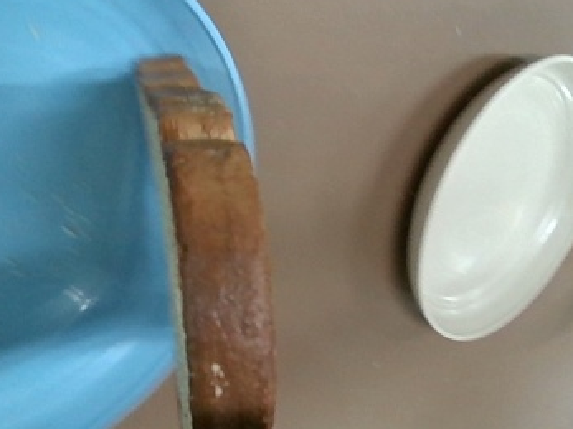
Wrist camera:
Am I right that pixel (410,424) is closer to the camera than pixel (365,30), or not?
No
Which one is deeper in the image, pixel (123,358) or pixel (529,193)?
The more distant is pixel (529,193).
For this image, is the camera closer to pixel (334,23) or not, when compared with pixel (91,160)?
No
Depth estimate for pixel (269,233), please. Report lengths in cm.
Close to 33.3 centimetres.
